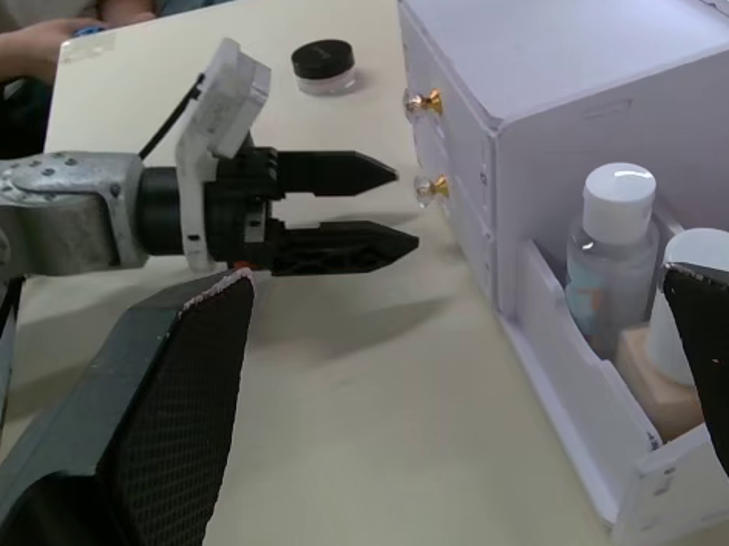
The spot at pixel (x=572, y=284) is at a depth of 23 cm.
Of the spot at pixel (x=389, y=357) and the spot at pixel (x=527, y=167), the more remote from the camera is the spot at pixel (x=389, y=357).
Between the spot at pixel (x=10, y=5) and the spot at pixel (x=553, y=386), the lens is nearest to the spot at pixel (x=553, y=386).
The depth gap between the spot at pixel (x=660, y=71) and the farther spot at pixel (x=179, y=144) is 6 cm.
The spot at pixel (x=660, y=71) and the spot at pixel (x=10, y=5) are 107 cm apart.
